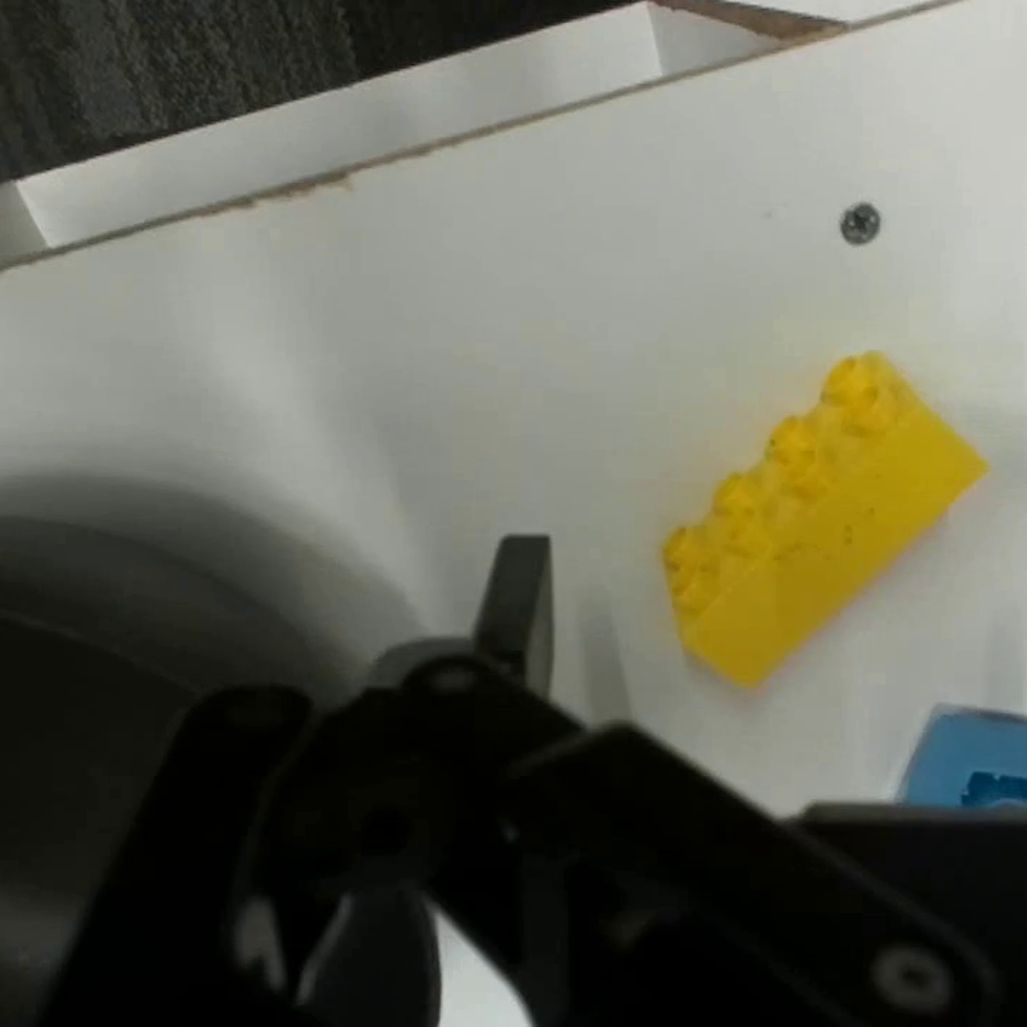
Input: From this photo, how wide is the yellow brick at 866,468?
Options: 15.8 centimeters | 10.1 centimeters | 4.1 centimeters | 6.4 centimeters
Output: 4.1 centimeters
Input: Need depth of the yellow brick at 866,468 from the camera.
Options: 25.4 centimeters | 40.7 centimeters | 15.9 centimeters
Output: 25.4 centimeters
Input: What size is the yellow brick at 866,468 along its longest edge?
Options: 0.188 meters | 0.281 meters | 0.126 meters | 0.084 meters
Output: 0.084 meters
